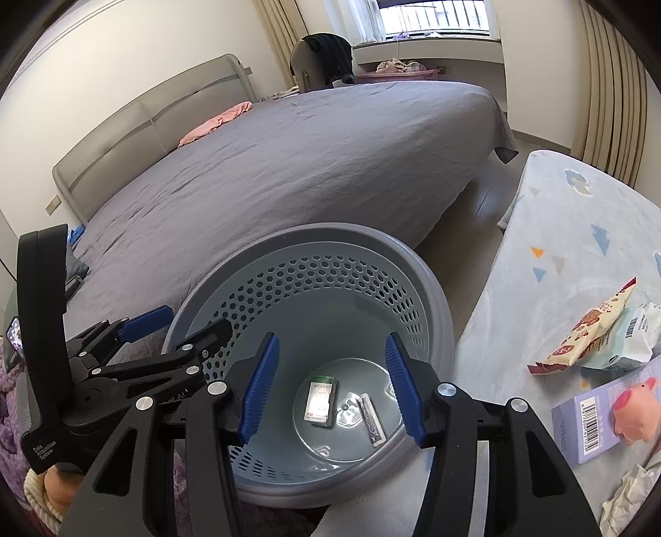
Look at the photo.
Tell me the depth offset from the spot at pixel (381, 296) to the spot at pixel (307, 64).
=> 1037 mm.
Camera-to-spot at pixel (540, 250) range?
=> 189 mm.
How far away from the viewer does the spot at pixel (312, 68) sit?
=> 1360 mm.
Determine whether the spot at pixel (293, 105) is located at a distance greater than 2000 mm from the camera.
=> No.
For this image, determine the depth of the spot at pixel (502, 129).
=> 701 mm.
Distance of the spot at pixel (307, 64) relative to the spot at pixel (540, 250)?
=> 1943 mm.
